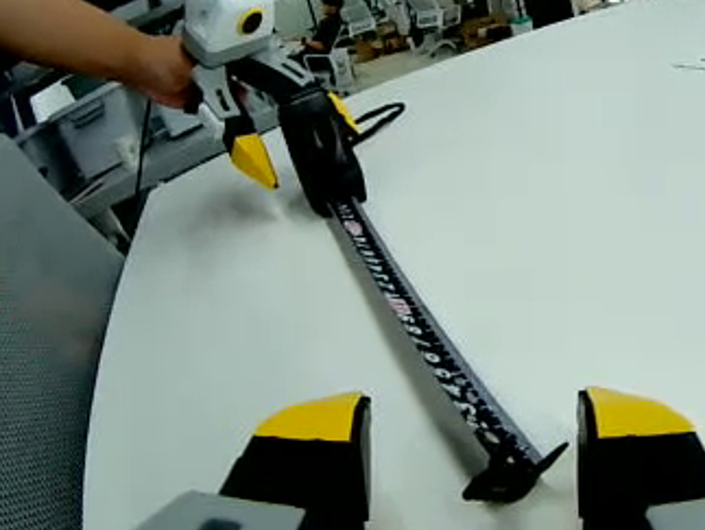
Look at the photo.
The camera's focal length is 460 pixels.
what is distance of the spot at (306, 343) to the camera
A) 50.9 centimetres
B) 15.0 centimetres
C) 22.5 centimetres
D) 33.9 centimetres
C
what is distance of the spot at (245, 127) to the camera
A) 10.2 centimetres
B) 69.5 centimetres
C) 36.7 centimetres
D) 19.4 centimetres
C
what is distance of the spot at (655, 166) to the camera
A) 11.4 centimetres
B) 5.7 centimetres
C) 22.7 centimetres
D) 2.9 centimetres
C
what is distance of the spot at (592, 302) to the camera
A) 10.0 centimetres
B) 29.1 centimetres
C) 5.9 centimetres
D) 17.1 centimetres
D
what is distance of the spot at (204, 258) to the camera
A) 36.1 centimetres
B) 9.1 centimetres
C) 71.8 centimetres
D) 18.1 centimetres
A
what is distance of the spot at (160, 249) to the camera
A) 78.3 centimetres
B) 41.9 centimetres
B
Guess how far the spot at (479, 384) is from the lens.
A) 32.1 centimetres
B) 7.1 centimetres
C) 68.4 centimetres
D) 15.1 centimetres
D
